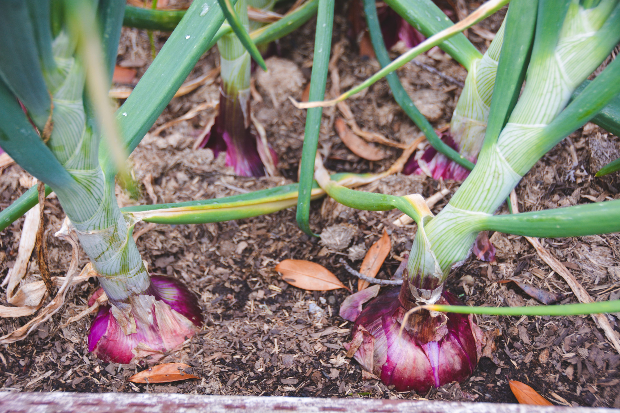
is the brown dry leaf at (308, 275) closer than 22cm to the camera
nope
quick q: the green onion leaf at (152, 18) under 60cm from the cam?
yep
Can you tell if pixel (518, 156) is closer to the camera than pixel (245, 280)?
yep
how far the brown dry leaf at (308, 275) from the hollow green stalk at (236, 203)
approx. 7.7cm
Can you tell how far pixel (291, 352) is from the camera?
approx. 31.0cm
